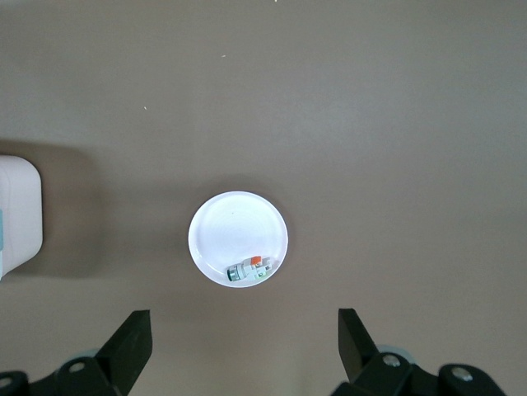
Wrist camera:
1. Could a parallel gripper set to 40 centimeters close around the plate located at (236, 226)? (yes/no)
yes
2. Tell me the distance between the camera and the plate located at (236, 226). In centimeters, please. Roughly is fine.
60 centimeters, roughly.
